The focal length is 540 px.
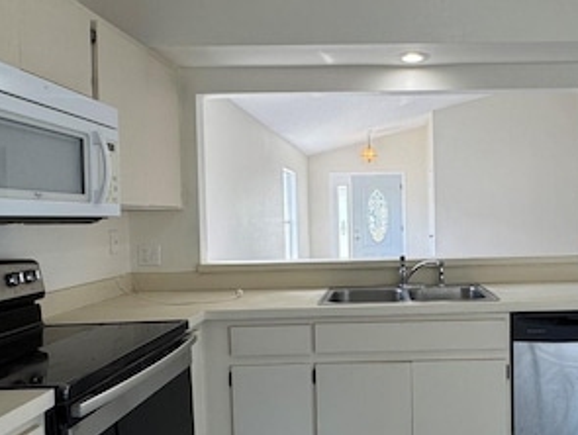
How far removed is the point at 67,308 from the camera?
247cm

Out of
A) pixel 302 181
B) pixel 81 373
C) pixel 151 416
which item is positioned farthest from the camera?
pixel 302 181

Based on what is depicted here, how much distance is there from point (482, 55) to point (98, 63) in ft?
5.52

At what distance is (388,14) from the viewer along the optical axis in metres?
2.41

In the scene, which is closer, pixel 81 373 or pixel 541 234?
pixel 81 373

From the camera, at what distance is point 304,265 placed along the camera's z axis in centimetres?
292

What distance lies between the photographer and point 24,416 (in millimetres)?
1274

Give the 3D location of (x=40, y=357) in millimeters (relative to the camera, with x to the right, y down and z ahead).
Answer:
(-675, 401, 1696)

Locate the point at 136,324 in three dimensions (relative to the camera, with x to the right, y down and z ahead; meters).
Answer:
(-0.52, 0.39, 2.09)

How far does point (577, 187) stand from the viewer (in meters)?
5.77

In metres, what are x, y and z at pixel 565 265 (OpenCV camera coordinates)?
(1.51, 0.26, 2.69)

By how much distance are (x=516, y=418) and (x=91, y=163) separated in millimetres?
1925

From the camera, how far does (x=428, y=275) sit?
9.33 feet

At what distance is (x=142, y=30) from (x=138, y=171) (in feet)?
2.15

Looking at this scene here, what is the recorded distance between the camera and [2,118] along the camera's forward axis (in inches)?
61.4

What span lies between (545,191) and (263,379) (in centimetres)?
482

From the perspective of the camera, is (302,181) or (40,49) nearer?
(40,49)

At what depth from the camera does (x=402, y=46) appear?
8.01 ft

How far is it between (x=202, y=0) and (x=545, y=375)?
2240 mm

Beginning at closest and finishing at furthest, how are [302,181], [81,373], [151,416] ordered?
1. [81,373]
2. [151,416]
3. [302,181]

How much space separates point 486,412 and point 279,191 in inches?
184

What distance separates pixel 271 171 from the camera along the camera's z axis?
6.15 meters
